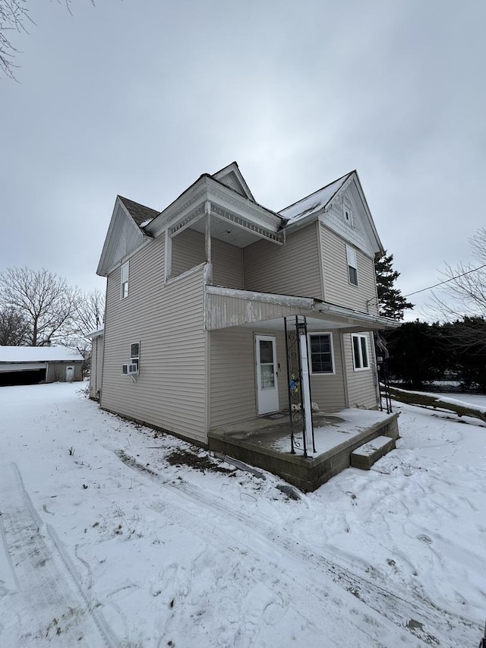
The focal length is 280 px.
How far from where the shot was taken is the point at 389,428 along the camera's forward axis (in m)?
7.00

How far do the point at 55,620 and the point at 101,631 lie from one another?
391mm

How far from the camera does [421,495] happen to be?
4109mm

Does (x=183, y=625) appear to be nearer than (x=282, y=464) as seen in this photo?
Yes

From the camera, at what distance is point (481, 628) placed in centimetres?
202

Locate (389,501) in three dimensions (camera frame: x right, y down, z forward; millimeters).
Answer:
(2078, 2527, 3922)

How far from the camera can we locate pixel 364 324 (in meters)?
6.91

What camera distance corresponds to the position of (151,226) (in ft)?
27.3

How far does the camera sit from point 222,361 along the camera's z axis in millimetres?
6613

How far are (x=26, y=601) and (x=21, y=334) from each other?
40.0 meters

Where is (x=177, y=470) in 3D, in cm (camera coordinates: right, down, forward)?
(-120, 268, 504)

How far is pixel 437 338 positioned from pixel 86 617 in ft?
65.5

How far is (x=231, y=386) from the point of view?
266 inches

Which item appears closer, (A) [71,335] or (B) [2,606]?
(B) [2,606]

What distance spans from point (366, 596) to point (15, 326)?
137 ft

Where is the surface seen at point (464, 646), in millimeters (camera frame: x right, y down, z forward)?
(1544, 2246, 1924)

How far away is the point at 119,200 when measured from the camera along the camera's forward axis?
10.2m

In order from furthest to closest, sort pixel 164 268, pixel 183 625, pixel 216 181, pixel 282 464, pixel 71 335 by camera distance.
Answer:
1. pixel 71 335
2. pixel 164 268
3. pixel 216 181
4. pixel 282 464
5. pixel 183 625

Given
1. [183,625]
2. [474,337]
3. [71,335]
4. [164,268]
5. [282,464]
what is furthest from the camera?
[71,335]

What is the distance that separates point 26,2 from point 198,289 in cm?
462

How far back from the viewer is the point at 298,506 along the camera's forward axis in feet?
12.4

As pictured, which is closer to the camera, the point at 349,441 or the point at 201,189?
the point at 349,441

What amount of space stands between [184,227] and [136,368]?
15.2ft
